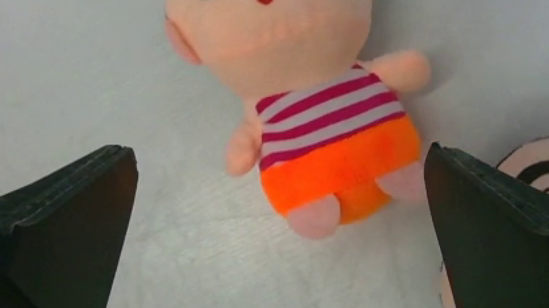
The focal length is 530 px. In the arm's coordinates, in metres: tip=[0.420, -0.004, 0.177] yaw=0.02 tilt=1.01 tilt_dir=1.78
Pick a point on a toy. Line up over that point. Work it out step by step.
Toy: at (270, 7)
Spot straight below the gripper: (340, 149)
Gap right in the image ≈ -0.029 m
Gap up in the image ≈ 0.068 m
Image right, in the arm's axes = (cos(yaw), sin(yaw)) = (cos(0.02), sin(0.02)) = (1.000, 0.020)
Image up, in the arm's axes = (-sin(yaw), cos(yaw)) = (-0.020, 1.000)
Move = gap right × image right + gap up × image up = -0.029 × (1.000, 0.020) + 0.068 × (-0.020, 1.000) = (-0.030, 0.067) m
Target = tip + move = (0.420, -0.004) + (-0.030, 0.067) = (0.390, 0.063) m
Length of the move = √((-0.030)² + 0.067²) = 0.073 m
Already lined up (within 0.02 m)? 0.073 ≥ 0.02, so no
